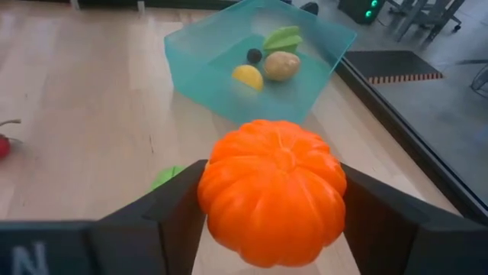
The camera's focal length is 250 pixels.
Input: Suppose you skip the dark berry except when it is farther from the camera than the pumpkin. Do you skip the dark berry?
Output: no
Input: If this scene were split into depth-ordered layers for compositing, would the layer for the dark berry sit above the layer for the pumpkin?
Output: no
